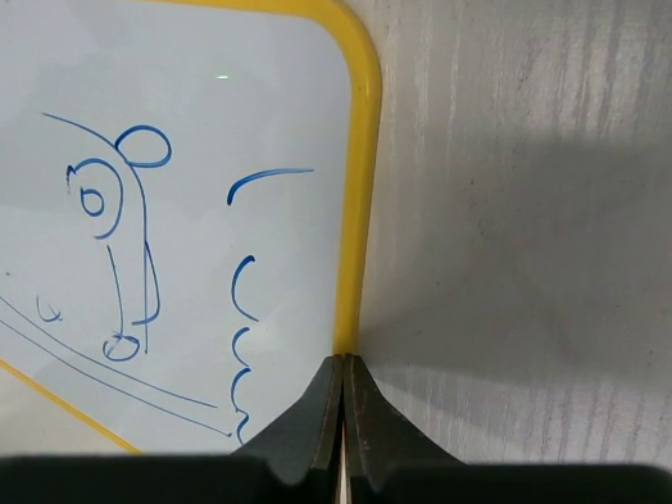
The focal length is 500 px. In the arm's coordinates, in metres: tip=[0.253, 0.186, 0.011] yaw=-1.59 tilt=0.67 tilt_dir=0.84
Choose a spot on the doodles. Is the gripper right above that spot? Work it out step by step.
Doodles: at (128, 254)
Where the gripper would land: (350, 362)
Gap right in the image ≈ -0.092 m
Gap up in the image ≈ 0.019 m
Image right, in the arm's axes = (cos(yaw), sin(yaw)) = (cos(-1.59), sin(-1.59)) = (-0.019, -1.000)
Image up, in the arm's axes = (-sin(yaw), cos(yaw)) = (1.000, -0.019)
Move = gap right * image right + gap up * image up = -0.092 * (-0.019, -1.000) + 0.019 * (1.000, -0.019) = (0.021, 0.092) m
Goal = tip + move = (0.253, 0.186) + (0.021, 0.092) = (0.274, 0.278) m
Distance to move = sqrt(0.021^2 + 0.092^2) = 0.094 m
Lined up (within 0.02 m)? 0.094 >= 0.02, so no
